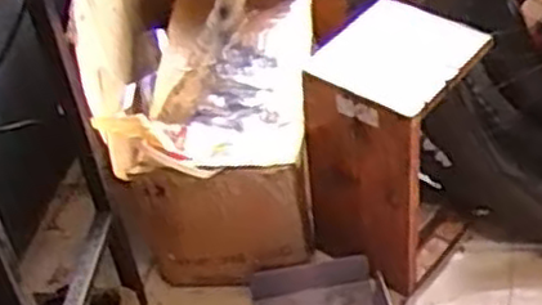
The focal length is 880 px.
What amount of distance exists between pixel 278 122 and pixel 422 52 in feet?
0.810

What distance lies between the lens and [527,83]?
1.390 metres

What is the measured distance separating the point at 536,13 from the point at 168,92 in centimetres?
62.7

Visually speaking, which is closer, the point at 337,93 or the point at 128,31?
the point at 337,93

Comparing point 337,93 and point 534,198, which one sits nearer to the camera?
point 337,93

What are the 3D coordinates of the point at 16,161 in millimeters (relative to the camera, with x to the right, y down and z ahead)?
(-394, 14, 1369)

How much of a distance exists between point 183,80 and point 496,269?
1.966 feet

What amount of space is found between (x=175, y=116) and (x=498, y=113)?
1.686 ft

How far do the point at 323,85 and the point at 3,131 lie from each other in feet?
1.548

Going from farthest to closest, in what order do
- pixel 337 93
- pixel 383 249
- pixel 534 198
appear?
pixel 534 198
pixel 383 249
pixel 337 93

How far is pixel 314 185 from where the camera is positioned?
1332mm

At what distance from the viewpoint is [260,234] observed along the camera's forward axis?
135.4cm

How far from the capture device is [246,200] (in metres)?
1.308

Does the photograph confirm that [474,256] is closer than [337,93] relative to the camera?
No

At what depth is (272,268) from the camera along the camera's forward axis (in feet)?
4.582

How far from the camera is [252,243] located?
1368mm

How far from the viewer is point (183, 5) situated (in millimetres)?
1497

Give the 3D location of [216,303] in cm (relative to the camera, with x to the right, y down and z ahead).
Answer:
(-8.6, 24.1, 140.8)

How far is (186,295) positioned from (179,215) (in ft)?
0.524

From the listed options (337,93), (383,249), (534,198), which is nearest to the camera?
(337,93)

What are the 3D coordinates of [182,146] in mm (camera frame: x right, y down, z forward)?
(-130, -9, 1298)

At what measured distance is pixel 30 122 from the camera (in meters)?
1.278

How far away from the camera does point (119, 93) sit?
136.7 cm
